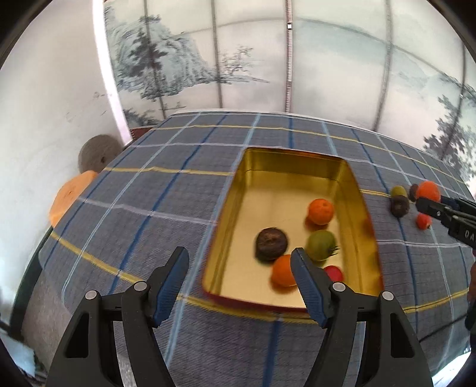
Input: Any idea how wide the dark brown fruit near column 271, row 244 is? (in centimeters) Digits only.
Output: 3.6
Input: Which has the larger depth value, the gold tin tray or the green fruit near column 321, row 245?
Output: gold tin tray
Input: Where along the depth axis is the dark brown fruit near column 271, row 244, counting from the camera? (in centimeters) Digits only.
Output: 19.4
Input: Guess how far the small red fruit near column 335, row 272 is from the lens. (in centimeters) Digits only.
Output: 15.9
